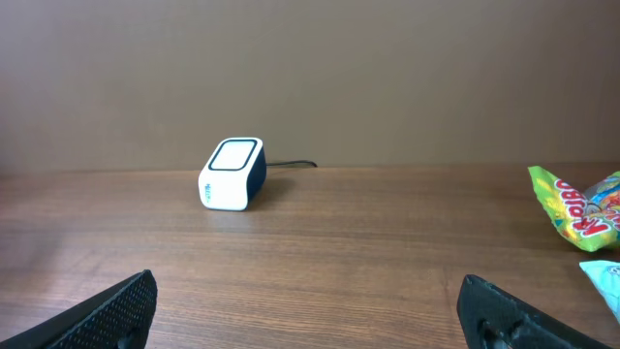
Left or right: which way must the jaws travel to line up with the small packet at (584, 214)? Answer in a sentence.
The side of the gripper that the small packet at (584, 214) is on is the right.
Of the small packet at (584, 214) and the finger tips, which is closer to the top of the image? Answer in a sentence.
The small packet at (584, 214) is closer to the top edge than the finger tips.
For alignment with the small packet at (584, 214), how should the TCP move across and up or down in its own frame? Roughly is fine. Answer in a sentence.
In gripper coordinates, pointing the fingers straight at the small packet at (584, 214) calls for a shift of 0.31 m to the right and 0.12 m down.
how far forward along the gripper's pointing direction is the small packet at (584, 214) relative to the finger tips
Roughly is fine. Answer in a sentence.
The axial distance from the jaws to the small packet at (584, 214) is 0.23 m.
